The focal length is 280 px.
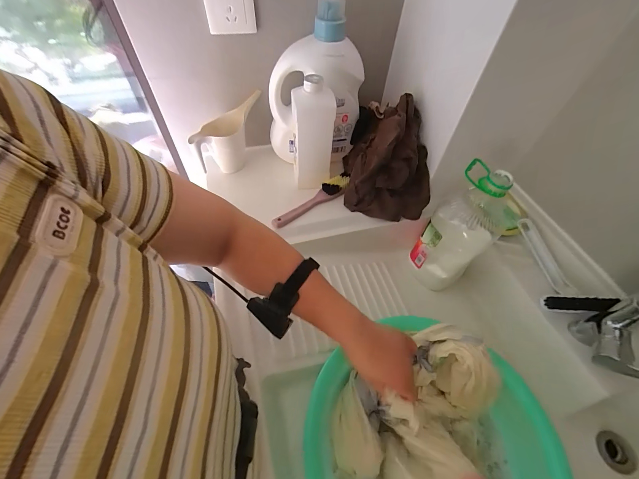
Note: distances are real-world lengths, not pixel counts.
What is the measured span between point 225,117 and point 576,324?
78.2 centimetres

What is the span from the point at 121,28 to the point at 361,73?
0.445m

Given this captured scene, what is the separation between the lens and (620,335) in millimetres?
426

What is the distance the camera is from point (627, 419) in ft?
1.575

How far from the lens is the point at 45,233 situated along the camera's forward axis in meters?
0.161

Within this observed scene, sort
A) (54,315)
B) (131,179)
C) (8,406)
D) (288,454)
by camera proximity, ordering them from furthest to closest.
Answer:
1. (288,454)
2. (131,179)
3. (54,315)
4. (8,406)

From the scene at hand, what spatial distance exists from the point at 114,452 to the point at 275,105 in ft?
2.021

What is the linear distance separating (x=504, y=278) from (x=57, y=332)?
27.07 inches

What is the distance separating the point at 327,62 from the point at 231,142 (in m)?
0.255

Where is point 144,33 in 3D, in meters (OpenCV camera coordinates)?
(-0.383, -0.452, 0.616)

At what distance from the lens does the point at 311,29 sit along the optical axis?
52.6cm

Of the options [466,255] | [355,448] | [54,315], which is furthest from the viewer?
[466,255]

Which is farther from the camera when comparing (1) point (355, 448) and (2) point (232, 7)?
(2) point (232, 7)

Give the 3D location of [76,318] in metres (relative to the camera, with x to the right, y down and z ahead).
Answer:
(-0.138, 0.045, 0.159)

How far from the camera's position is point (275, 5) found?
492mm

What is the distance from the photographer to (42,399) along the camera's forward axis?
0.447 ft

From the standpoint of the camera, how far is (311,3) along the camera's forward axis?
0.467m

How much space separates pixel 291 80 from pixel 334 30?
0.379 feet

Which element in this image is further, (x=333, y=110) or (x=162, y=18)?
(x=162, y=18)

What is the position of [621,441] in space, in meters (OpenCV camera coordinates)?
(0.518, 0.346, 0.483)

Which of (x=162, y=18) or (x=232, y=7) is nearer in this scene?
(x=232, y=7)

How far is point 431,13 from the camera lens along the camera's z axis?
22.43 inches

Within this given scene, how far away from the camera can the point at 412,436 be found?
40.2cm
